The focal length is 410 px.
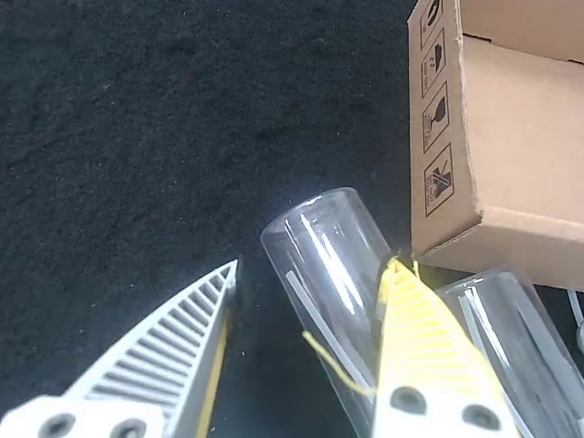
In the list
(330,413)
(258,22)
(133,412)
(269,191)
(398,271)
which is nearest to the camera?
(133,412)

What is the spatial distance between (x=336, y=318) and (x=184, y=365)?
59mm

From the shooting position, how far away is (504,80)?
246 millimetres

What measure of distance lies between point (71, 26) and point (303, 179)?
0.481ft

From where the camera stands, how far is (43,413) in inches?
2.59

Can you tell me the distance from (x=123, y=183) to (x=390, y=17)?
18.7cm

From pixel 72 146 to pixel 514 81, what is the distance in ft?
0.807

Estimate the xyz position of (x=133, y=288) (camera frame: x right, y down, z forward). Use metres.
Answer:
(-0.061, 0.031, 0.170)

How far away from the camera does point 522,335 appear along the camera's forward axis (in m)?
0.140

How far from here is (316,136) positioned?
214 millimetres

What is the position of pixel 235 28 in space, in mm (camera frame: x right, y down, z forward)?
(-26, -104, 235)

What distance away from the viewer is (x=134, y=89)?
20.9 cm

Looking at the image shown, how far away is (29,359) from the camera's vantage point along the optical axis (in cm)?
15.2

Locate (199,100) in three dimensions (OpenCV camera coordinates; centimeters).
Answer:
(-4.2, -5.7, 21.2)

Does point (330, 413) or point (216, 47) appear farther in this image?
point (216, 47)

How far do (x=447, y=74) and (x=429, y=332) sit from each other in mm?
126

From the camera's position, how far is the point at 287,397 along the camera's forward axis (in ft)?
0.527

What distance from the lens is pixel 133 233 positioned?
18.0cm

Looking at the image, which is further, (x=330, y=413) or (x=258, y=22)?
(x=258, y=22)

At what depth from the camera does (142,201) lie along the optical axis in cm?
18.7

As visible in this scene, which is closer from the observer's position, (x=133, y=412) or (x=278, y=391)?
(x=133, y=412)

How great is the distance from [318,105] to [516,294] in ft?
0.431

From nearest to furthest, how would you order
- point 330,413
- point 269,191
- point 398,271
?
1. point 398,271
2. point 330,413
3. point 269,191
